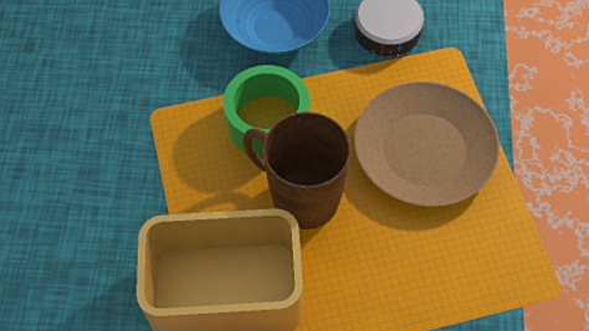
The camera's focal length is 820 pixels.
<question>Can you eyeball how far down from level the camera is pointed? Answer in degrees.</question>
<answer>61 degrees</answer>
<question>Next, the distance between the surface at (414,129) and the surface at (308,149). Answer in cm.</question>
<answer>14.1cm</answer>
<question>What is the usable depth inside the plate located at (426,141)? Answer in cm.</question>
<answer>1.8cm</answer>
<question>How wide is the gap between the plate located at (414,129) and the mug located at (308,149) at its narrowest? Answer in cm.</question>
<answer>3.0cm</answer>
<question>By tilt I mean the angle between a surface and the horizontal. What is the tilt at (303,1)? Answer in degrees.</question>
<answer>37 degrees</answer>
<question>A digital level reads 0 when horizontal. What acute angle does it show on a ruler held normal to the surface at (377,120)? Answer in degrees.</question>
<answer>62 degrees</answer>
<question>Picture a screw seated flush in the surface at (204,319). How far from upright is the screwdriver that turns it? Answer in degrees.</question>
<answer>89 degrees</answer>
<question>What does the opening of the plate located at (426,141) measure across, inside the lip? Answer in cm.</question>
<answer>16.1cm</answer>
